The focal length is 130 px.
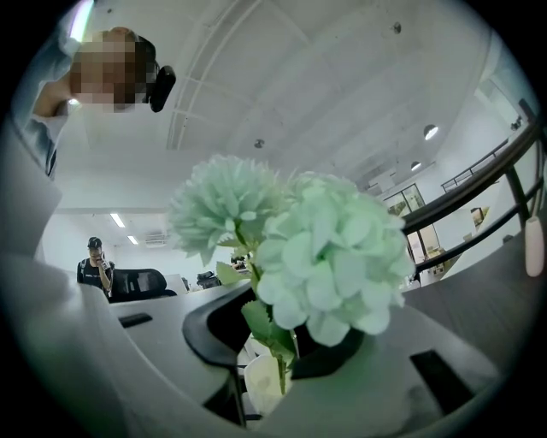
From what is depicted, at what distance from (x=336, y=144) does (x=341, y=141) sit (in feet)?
0.581

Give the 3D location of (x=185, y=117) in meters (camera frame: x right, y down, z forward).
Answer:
(-1.454, -1.614, 1.544)

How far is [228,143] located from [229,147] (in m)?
0.120

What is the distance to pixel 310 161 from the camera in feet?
13.043

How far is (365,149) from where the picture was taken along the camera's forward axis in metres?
3.764

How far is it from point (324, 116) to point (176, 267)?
8115mm

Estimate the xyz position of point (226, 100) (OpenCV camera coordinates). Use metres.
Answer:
(-0.822, -1.983, 1.687)

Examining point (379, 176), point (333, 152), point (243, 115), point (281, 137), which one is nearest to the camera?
point (243, 115)

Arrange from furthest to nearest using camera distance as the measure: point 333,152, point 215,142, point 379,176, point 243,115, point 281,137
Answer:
1. point 379,176
2. point 333,152
3. point 281,137
4. point 215,142
5. point 243,115

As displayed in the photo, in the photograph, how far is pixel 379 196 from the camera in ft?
16.582

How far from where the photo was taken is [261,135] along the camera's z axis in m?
2.663

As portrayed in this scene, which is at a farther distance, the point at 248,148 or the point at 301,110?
the point at 248,148

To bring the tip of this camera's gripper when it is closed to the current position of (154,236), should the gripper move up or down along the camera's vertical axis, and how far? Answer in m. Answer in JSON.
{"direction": "down", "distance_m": 0.933}

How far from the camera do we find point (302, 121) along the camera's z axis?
2.576m

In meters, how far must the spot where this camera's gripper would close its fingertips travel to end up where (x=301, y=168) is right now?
4.529

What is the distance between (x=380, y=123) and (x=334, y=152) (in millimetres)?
1777

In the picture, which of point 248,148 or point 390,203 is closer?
point 248,148

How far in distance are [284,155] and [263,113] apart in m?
1.413

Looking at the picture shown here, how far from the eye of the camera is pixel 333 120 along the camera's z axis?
2631mm

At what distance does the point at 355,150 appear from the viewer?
147.78 inches

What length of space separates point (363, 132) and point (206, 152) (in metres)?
4.418

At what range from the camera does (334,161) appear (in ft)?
13.644

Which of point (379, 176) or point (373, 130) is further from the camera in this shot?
point (379, 176)

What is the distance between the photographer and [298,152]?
350.4cm

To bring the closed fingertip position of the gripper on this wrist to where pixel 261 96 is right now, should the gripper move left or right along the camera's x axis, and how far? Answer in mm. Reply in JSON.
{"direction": "left", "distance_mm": 228}

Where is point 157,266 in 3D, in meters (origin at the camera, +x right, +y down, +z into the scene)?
(-5.471, 2.354, 4.608)

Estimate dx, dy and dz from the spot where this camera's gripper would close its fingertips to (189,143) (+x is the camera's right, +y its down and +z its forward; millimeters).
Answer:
(-1709, -1534, 2022)
